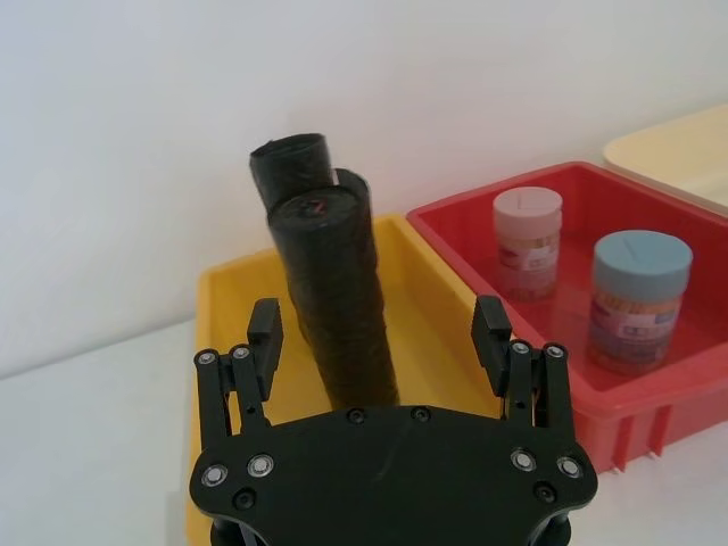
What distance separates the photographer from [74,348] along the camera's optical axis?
454 millimetres

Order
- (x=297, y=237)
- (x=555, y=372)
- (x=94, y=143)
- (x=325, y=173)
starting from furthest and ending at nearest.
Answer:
(x=94, y=143), (x=325, y=173), (x=297, y=237), (x=555, y=372)

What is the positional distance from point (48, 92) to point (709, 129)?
2.037ft

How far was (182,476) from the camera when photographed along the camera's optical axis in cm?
30.8

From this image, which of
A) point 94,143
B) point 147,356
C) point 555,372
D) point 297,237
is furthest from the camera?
point 147,356

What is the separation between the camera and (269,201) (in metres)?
0.288

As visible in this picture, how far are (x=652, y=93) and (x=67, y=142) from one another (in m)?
0.575

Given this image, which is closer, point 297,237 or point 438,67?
point 297,237

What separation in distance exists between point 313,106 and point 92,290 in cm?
27.4

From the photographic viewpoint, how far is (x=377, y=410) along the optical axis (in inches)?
4.57

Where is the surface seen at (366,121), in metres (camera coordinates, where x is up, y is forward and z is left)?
(0.141, 0.410, -0.004)

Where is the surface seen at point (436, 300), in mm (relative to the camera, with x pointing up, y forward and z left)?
(-20, 344, -56)

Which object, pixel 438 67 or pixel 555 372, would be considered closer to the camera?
pixel 555 372

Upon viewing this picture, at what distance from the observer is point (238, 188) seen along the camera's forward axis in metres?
0.415

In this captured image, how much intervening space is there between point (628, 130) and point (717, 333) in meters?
0.283

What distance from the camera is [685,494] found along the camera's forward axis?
23.7cm

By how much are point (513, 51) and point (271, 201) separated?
0.946ft

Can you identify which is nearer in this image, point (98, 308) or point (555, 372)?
point (555, 372)

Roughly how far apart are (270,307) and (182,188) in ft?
0.925

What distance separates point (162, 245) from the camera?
423 mm

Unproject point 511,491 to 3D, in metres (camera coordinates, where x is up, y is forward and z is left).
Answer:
(-0.047, 0.097, -0.032)

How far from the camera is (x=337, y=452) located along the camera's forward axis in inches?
4.19

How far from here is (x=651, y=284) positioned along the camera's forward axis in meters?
0.257
